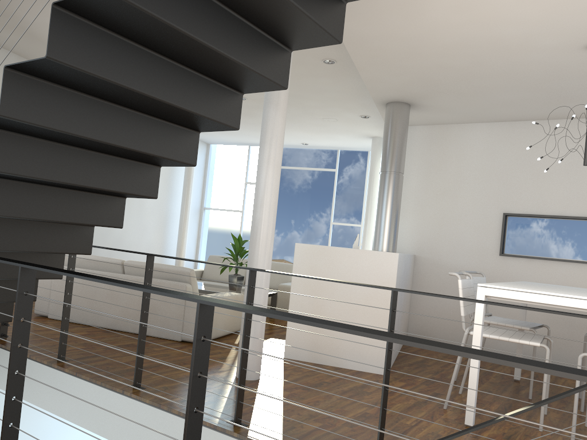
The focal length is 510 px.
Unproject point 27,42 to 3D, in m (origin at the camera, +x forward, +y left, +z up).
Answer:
(4.60, 2.40, 1.73)

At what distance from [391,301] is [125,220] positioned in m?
5.61

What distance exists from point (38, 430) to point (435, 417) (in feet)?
15.6

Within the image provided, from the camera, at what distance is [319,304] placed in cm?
364

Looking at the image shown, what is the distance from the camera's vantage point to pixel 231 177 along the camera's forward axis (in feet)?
28.7

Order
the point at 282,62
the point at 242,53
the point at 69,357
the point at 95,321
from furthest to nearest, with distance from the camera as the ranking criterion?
1. the point at 95,321
2. the point at 69,357
3. the point at 282,62
4. the point at 242,53

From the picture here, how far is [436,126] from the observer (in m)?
5.24

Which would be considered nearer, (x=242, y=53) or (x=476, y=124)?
(x=242, y=53)

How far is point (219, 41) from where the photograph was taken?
181cm

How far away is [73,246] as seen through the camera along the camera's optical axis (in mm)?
2738

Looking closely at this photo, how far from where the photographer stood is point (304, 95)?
5.39 meters

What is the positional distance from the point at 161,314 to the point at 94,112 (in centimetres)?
228

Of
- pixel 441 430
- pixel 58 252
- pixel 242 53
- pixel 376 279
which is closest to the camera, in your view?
pixel 242 53

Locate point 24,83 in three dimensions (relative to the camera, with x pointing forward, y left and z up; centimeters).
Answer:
(173, 92, 51)

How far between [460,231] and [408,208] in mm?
595

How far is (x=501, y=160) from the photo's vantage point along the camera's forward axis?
16.0 feet

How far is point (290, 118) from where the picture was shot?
6.46 m

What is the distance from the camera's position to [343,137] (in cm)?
726

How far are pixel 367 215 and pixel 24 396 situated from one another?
4.86 metres

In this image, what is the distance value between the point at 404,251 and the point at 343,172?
310 centimetres

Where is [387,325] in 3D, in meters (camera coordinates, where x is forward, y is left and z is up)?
(3.50, -0.65, -0.64)

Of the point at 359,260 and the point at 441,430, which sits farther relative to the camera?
the point at 359,260

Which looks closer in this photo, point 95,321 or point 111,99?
point 111,99
